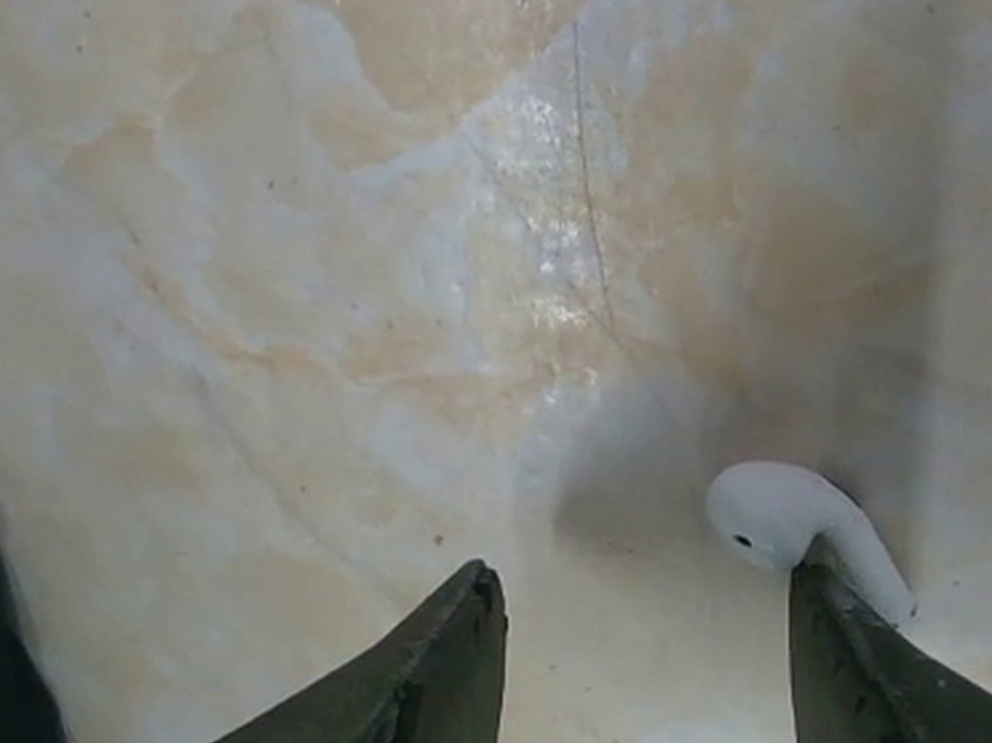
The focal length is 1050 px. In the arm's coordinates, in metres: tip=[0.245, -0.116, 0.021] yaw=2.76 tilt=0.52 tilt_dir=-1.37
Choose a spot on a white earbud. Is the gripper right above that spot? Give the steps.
White earbud: pixel (768, 509)
Where the gripper would land: (668, 561)
Gap right in the image ≈ 0.014 m
Gap up in the image ≈ 0.012 m
Image right, in the arm's axes = (cos(yaw), sin(yaw)) = (cos(2.76), sin(2.76)) = (-0.928, 0.372)
Image up, in the arm's axes = (-sin(yaw), cos(yaw)) = (-0.372, -0.928)
Move = gap right × image right + gap up × image up = 0.014 × (-0.928, 0.372) + 0.012 × (-0.372, -0.928) = (-0.017, -0.006) m
New position = tip + move = (0.245, -0.116) + (-0.017, -0.006) = (0.228, -0.122) m
Distance to move = √((-0.017)² + (-0.006)²) = 0.018 m
Lined up (within 0.02 m)? 0.018 < 0.02, so yes
